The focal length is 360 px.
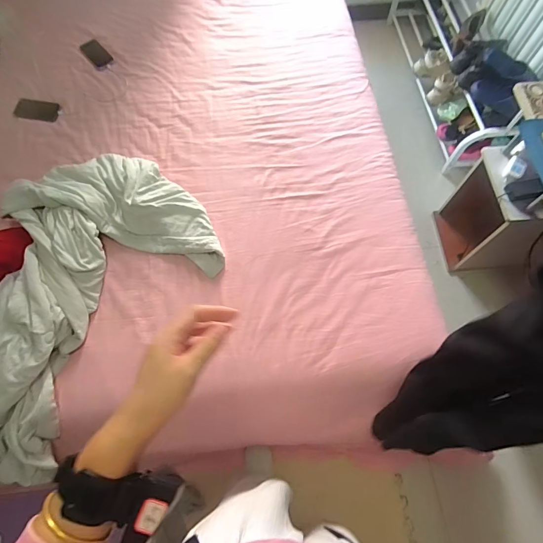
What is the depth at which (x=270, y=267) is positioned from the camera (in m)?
1.037

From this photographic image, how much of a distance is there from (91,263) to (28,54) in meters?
0.995

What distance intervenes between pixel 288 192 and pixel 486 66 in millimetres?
1249

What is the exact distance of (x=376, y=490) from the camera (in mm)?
1318

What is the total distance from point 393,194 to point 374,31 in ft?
6.203

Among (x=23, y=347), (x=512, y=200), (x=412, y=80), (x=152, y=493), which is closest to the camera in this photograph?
(x=152, y=493)

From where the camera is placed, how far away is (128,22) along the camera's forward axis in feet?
4.726

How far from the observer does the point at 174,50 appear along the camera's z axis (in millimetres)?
1366

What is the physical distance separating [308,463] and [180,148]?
4.006 ft

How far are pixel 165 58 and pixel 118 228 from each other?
2.462 ft

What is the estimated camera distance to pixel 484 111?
165.6 cm

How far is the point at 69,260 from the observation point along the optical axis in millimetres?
936

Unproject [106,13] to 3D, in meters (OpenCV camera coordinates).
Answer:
(-0.668, -1.049, 1.454)

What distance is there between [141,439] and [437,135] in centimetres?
204.7

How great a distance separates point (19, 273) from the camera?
0.945 meters

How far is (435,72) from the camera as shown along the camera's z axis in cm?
199.8

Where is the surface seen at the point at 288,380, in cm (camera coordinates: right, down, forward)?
(4.3, 28.5, 93.5)

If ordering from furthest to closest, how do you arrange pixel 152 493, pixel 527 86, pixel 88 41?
pixel 88 41
pixel 527 86
pixel 152 493

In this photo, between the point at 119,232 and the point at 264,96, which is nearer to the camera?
the point at 119,232

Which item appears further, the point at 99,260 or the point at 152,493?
the point at 99,260

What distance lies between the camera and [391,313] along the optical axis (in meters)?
0.981

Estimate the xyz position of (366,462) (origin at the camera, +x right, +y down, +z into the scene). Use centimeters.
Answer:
(35.2, 71.1, 133.4)

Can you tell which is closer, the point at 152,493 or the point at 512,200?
the point at 152,493
